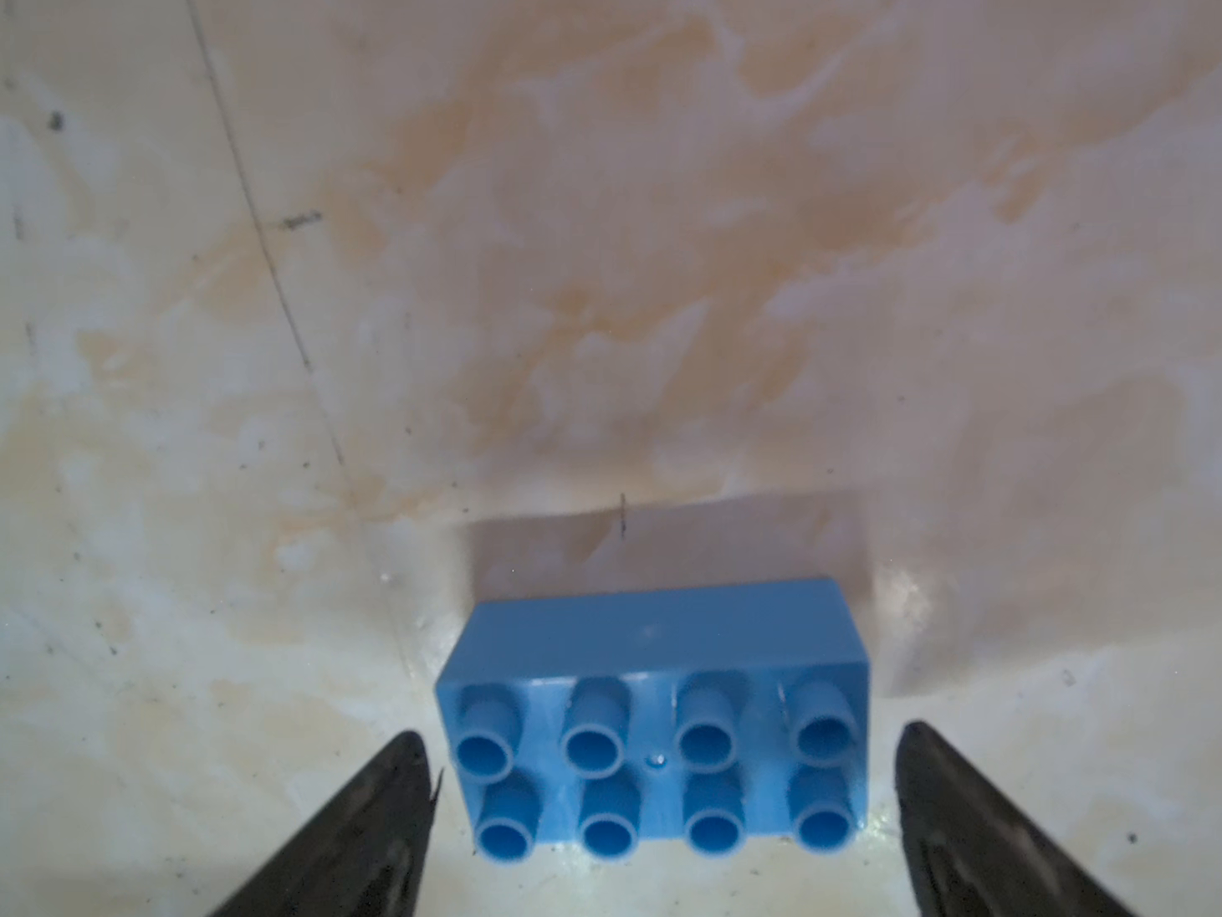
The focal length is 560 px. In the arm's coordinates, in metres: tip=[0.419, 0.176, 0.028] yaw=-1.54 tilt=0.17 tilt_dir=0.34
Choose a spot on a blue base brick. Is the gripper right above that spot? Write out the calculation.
Blue base brick: at (642, 716)
Where the gripper would land: (664, 758)
Offset right in the picture ≈ -0.004 m
Offset up in the picture ≈ 0.016 m
Picture right, in the arm's axes = (cos(yaw), sin(yaw)) = (cos(-1.54), sin(-1.54)) = (0.031, -1.000)
Picture up, in the arm's axes = (-sin(yaw), cos(yaw)) = (1.000, 0.031)
Move = offset right * picture right + offset up * picture up = -0.004 * (0.031, -1.000) + 0.016 * (1.000, 0.031) = (0.016, 0.004) m
Target = tip + move = (0.419, 0.176) + (0.016, 0.004) = (0.435, 0.180) m
Distance to move = sqrt(0.016^2 + 0.004^2) = 0.016 m
Lined up (within 0.02 m)? 0.016 < 0.02, so yes
